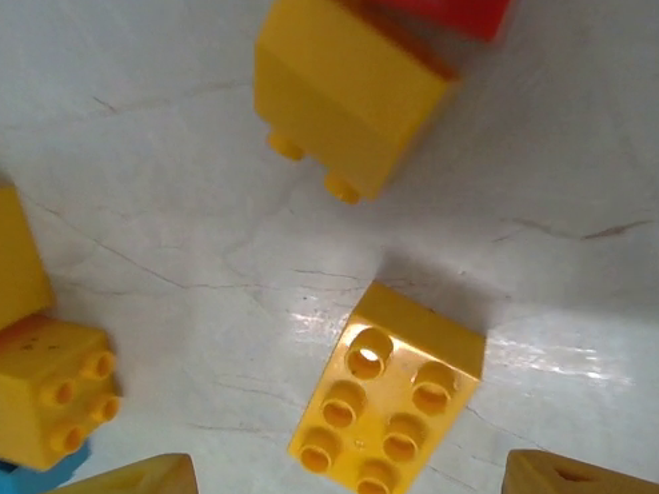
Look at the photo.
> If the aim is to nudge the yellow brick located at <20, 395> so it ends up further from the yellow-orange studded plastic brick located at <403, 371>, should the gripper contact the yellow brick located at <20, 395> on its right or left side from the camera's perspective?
Right.
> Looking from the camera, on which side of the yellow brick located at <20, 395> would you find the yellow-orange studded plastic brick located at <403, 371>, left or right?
Right.
